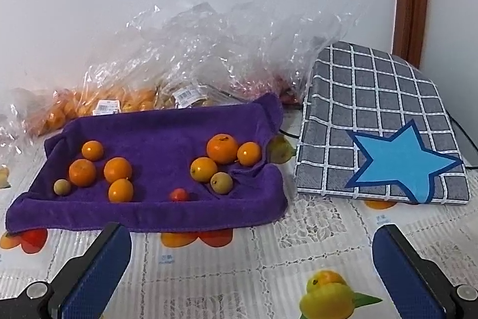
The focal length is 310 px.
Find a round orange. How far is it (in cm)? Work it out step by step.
Position in the image: (222, 148)
Endpoints: (206, 148), (238, 148)
Size in pixels = 238 - 206 = 32 px
True size ≈ 4.3 cm
Depth = focal length × true size / size in pixels = 310 × 4.3 / 32 = 41.7 cm
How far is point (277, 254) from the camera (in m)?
0.309
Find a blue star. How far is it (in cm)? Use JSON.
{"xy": [400, 159], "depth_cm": 38.0}
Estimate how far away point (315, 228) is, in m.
0.331
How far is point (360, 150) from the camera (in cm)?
40.5
